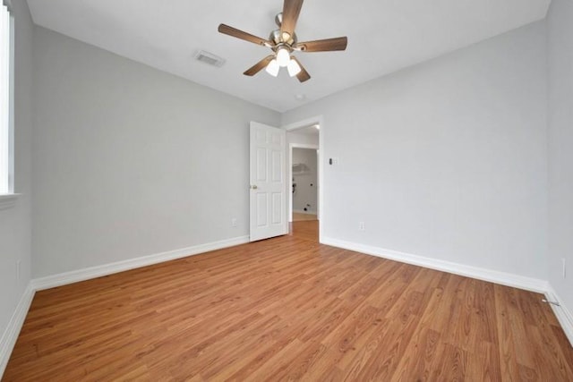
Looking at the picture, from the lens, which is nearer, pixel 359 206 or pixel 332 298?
pixel 332 298

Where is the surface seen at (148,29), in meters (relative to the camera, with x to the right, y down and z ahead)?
(-1.32, -1.54, 1.97)

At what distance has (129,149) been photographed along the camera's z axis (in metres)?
2.40

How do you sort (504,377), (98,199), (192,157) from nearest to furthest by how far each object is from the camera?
(504,377)
(98,199)
(192,157)

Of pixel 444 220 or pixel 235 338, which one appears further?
pixel 444 220

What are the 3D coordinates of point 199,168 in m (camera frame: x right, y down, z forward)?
(-1.26, -0.32, 3.00)

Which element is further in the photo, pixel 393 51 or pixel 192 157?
pixel 192 157

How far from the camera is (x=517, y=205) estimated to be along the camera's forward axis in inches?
76.3

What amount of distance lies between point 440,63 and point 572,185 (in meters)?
1.74

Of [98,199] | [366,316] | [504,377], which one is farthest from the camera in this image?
[98,199]

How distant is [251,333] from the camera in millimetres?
1336

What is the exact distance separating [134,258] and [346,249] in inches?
108

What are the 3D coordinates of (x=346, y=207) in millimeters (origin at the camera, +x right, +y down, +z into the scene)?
(910, 246, 3170)

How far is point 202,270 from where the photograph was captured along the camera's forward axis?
235 centimetres

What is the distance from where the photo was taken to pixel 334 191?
3303 millimetres

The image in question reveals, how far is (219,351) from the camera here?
1193 millimetres

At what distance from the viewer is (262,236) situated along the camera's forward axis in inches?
145

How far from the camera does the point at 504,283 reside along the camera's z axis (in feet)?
6.49

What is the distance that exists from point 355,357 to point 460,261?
1836 mm

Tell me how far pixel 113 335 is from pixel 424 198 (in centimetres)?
308

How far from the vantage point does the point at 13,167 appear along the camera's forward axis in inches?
55.4

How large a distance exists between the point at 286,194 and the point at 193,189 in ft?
6.06

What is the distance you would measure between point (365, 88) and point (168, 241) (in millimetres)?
3396
